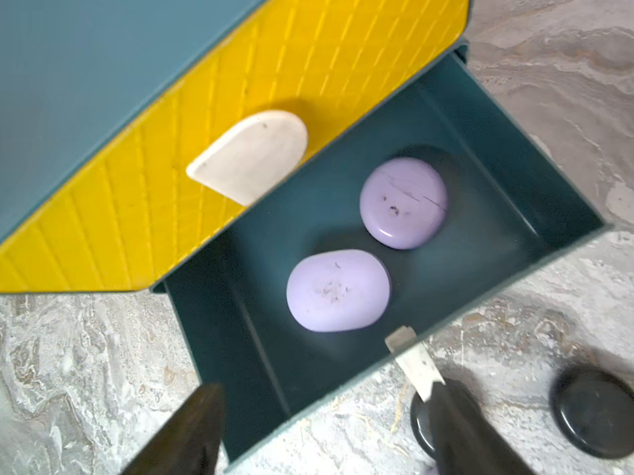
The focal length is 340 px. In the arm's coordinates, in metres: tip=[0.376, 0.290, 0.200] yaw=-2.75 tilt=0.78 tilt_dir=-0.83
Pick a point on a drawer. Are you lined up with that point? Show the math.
Drawer: at (533, 205)
Where the gripper would land if lowered straight down: (406, 339)
Offset right in the picture ≈ 0.079 m
Offset up in the picture ≈ 0.070 m
Picture right, in the arm's axes = (cos(yaw), sin(yaw)) = (cos(-2.75), sin(-2.75)) = (-0.924, -0.382)
Picture up, in the arm's axes = (-sin(yaw), cos(yaw)) = (0.382, -0.924)
Move = offset right * picture right + offset up * picture up = 0.079 * (-0.924, -0.382) + 0.070 * (0.382, -0.924) = (-0.046, -0.095) m
Target = tip + move = (0.376, 0.290) + (-0.046, -0.095) = (0.330, 0.195) m
Distance to move = sqrt((-0.046)^2 + (-0.095)^2) = 0.106 m
Lined up (within 0.02 m)? 0.106 >= 0.02, so no
